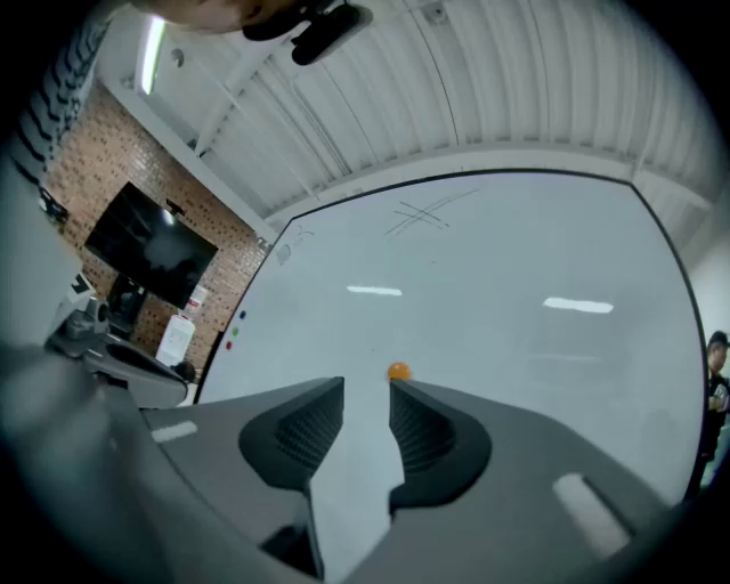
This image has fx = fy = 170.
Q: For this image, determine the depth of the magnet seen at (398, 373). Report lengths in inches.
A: Somewhere near 8.0 inches.
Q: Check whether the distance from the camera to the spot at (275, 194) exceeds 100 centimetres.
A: Yes.
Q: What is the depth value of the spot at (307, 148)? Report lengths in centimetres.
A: I'd say 149.3 centimetres.
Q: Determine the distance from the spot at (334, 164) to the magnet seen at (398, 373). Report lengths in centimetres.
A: Roughly 209.2 centimetres in a straight line.
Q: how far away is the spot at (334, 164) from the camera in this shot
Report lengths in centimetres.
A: Roughly 163.0 centimetres.
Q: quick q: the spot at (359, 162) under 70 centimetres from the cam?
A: No.
